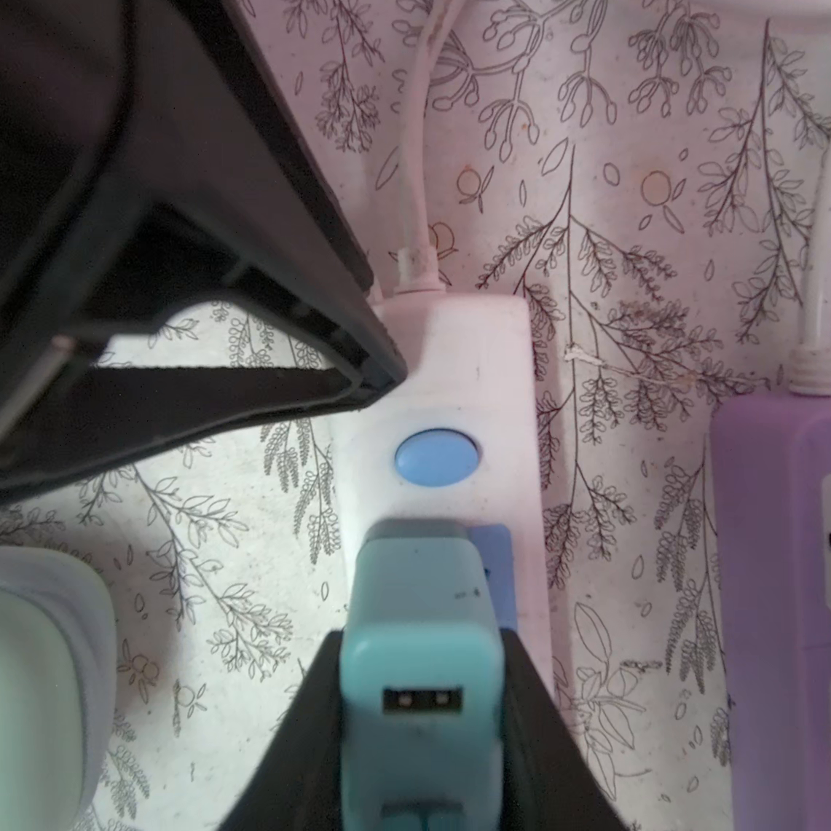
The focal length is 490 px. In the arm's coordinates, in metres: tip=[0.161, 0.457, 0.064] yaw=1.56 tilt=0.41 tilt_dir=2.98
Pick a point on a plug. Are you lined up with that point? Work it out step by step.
Plug: pixel (421, 668)
Going straight down, the gripper lands at: (417, 662)
Offset right in the image ≈ 0.000 m
Offset up in the image ≈ 0.011 m
Image right, in the arm's axes = (cos(yaw), sin(yaw)) = (cos(1.56), sin(1.56)) = (0.011, 1.000)
Image up, in the arm's axes = (-sin(yaw), cos(yaw)) = (-1.000, 0.011)
Move = offset right × image right + offset up × image up = 0.000 × (0.011, 1.000) + 0.011 × (-1.000, 0.011) = (-0.011, 0.000) m
New position = tip + move = (0.161, 0.457) + (-0.011, 0.000) = (0.150, 0.457) m
Distance to move = √((-0.011)² + 0.000²) = 0.011 m
Lined up (within 0.02 m)? 0.011 < 0.02, so yes
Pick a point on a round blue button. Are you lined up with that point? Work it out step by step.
Round blue button: pixel (437, 457)
Going straight down, the gripper lands at: (417, 662)
Offset right in the image ≈ 0.007 m
Offset up in the image ≈ 0.033 m
Image right, in the arm's axes = (cos(yaw), sin(yaw)) = (cos(1.56), sin(1.56)) = (0.011, 1.000)
Image up, in the arm's axes = (-sin(yaw), cos(yaw)) = (-1.000, 0.011)
Move = offset right × image right + offset up × image up = 0.007 × (0.011, 1.000) + 0.033 × (-1.000, 0.011) = (-0.033, 0.007) m
New position = tip + move = (0.161, 0.457) + (-0.033, 0.007) = (0.128, 0.464) m
Distance to move = √((-0.033)² + 0.007²) = 0.034 m
Lined up (within 0.02 m)? 0.034 ≥ 0.02, so no
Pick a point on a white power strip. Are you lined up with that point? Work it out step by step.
White power strip: pixel (451, 365)
Going straight down, the gripper lands at: (417, 662)
Offset right in the image ≈ 0.010 m
Offset up in the image ≈ 0.053 m
Image right, in the arm's axes = (cos(yaw), sin(yaw)) = (cos(1.56), sin(1.56)) = (0.011, 1.000)
Image up, in the arm's axes = (-sin(yaw), cos(yaw)) = (-1.000, 0.011)
Move = offset right × image right + offset up × image up = 0.010 × (0.011, 1.000) + 0.053 × (-1.000, 0.011) = (-0.053, 0.011) m
New position = tip + move = (0.161, 0.457) + (-0.053, 0.011) = (0.108, 0.468) m
Distance to move = √((-0.053)² + 0.011²) = 0.054 m
Lined up (within 0.02 m)? 0.054 ≥ 0.02, so no
